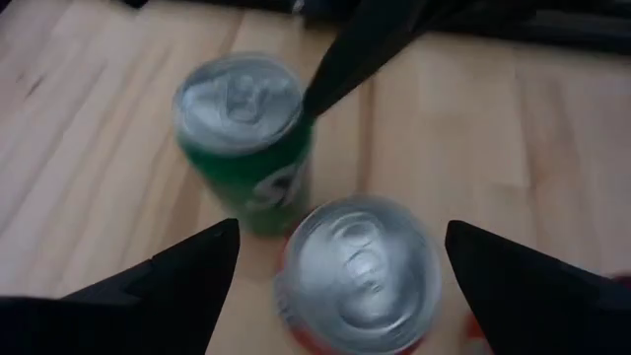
does the green can near (245, 143) fall within 4 inches of gripper tips
Answer in JSON.
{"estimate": true}
Camera distance of the red can near (357, 271) (inches)? No need to be exact. Answer in JSON.
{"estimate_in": 4}
